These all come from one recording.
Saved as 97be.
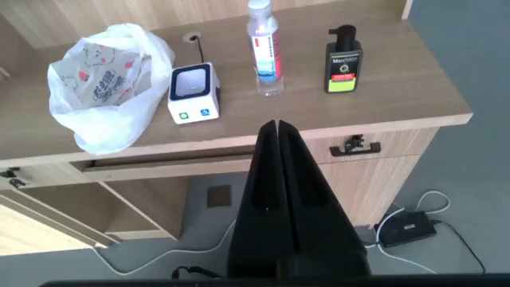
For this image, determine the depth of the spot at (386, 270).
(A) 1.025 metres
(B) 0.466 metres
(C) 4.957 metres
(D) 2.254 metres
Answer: A
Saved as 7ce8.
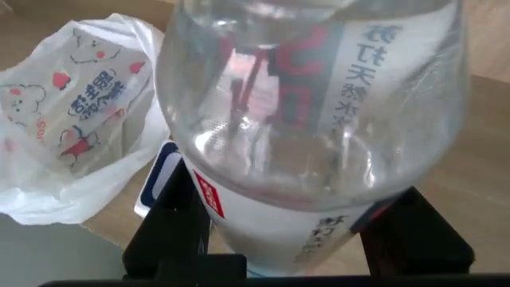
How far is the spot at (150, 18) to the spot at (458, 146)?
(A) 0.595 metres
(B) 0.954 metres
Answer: A
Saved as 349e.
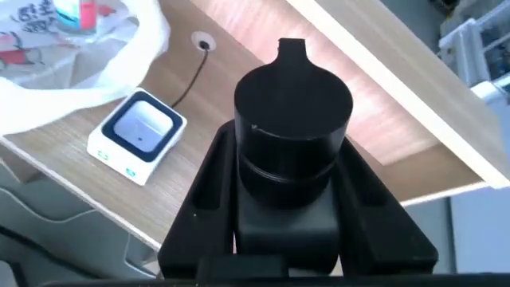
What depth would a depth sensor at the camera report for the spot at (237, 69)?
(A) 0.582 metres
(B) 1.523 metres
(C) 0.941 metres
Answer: A
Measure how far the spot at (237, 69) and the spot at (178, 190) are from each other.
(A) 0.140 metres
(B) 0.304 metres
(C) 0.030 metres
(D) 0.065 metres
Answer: B
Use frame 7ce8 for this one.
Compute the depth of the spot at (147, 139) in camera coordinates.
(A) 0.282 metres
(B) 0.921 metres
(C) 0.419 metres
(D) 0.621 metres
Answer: C
